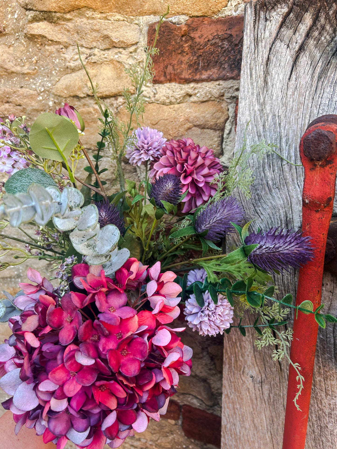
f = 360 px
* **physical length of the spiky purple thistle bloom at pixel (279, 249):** 8.5 centimetres
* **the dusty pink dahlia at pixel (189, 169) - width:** 9.6 centimetres
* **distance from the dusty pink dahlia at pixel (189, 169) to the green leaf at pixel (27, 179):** 23.3 centimetres
